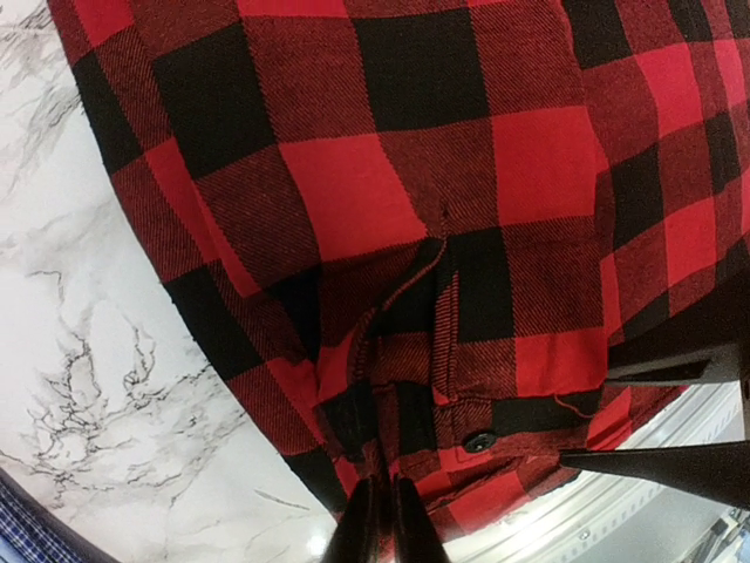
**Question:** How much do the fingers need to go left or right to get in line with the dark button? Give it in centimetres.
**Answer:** 3.1 to the right

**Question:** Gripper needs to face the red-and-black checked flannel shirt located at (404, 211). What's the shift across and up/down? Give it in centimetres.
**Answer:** 0.6 to the right and 5.9 up

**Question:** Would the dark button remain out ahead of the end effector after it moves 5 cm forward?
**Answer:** no

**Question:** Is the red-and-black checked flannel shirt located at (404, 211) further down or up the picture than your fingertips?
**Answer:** up

